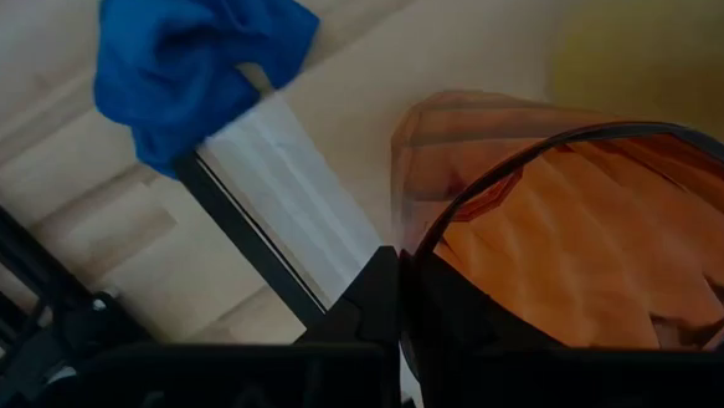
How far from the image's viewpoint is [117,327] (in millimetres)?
329

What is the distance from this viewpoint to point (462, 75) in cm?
21.2

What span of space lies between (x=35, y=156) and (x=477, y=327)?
1.231 ft

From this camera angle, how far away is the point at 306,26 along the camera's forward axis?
31.5 cm

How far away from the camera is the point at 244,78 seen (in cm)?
31.0

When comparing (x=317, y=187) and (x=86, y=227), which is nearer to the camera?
(x=317, y=187)

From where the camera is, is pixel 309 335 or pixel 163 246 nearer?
pixel 309 335

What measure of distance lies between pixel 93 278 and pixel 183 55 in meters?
0.209

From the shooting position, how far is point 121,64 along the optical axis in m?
0.261

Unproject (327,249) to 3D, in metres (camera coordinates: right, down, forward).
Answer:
(-0.019, 0.025, 0.221)

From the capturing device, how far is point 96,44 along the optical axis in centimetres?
30.3

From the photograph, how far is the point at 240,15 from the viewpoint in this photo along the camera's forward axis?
11.72 inches

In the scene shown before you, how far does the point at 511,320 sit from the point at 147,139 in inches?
11.97

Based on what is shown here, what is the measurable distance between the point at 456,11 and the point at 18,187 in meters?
0.350

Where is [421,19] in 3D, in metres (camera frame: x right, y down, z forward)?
(0.030, -0.093, 0.201)

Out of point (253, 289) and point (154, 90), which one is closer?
point (154, 90)

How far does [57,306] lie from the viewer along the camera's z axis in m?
0.321

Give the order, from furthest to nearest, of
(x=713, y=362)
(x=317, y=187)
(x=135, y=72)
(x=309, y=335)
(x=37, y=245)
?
(x=37, y=245), (x=135, y=72), (x=317, y=187), (x=309, y=335), (x=713, y=362)

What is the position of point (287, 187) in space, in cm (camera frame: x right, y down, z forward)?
(-3.8, -0.9, 20.7)

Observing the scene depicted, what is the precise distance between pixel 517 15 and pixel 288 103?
0.423 ft

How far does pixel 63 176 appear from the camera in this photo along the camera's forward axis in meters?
0.321

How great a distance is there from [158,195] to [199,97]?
0.104 meters

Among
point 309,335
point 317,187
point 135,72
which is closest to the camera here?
point 309,335
